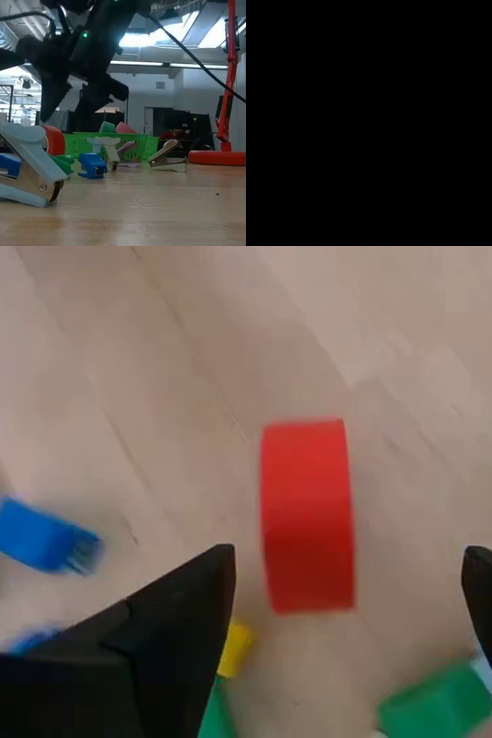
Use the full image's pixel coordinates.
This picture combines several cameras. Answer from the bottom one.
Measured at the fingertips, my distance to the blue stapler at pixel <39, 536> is 116 millimeters.
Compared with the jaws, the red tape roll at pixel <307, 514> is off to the left.
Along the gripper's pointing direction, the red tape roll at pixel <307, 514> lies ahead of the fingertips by 12 millimeters.
